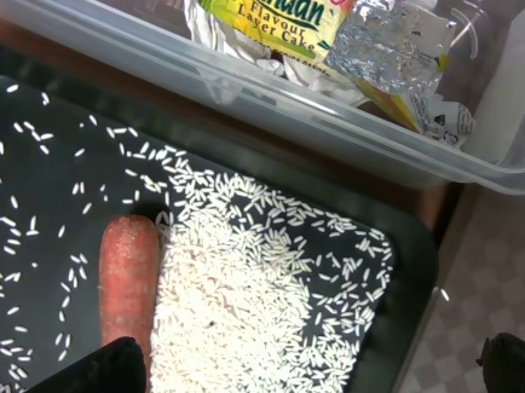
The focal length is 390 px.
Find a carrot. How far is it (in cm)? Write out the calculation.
Pixel: (130, 255)
Opposite edges: (101, 325), (151, 325)
Apparent size = 151 - 101 = 50 px
Physical size: about 2.3 cm
Distance = focal length * physical size / apparent size = 390 * 2.3 / 50 = 17.9 cm
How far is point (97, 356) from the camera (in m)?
0.083
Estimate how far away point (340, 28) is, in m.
0.183
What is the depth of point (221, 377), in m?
0.206
